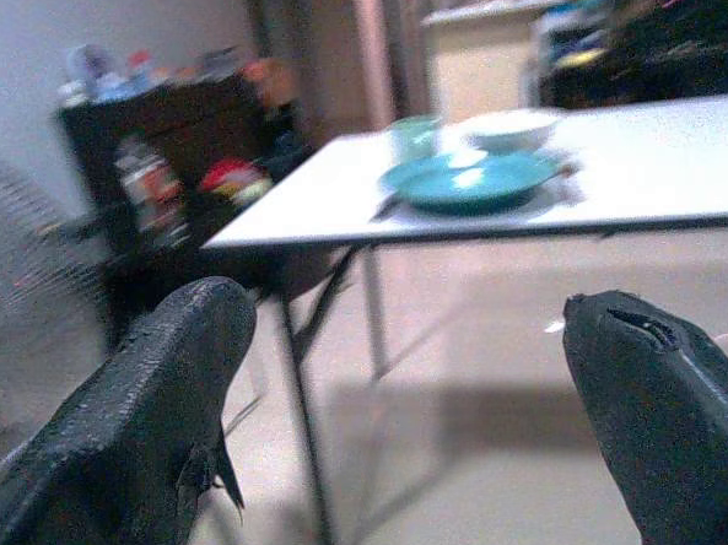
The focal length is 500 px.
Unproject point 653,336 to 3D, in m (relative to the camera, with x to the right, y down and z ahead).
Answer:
(0.042, 0.009, 0.073)

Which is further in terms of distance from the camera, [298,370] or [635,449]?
[298,370]

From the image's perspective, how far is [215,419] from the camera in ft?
0.260

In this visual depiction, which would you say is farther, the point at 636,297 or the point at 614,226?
the point at 614,226

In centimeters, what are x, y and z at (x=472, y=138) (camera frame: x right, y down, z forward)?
(16.6, -20.7, 77.0)

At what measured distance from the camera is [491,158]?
72.3 centimetres

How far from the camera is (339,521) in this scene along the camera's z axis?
97.0 centimetres

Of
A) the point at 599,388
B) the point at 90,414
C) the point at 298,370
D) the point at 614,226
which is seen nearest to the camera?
the point at 90,414

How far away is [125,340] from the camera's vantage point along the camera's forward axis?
0.071 m

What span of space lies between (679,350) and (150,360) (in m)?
0.072

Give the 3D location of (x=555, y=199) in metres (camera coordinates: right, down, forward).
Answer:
(0.234, -0.089, 0.612)

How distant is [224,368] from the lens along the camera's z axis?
8.4 centimetres

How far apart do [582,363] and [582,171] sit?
67.0cm

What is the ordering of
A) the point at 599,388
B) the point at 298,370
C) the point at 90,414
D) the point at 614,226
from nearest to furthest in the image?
1. the point at 90,414
2. the point at 599,388
3. the point at 614,226
4. the point at 298,370

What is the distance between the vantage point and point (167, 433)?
65 millimetres

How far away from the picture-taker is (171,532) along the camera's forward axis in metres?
0.065

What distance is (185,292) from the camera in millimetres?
85

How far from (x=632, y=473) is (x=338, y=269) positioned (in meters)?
0.903

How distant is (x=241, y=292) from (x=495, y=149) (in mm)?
716

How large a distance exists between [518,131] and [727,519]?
29.03 inches

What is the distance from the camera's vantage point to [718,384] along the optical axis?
6.4 centimetres

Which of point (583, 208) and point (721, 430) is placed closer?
point (721, 430)
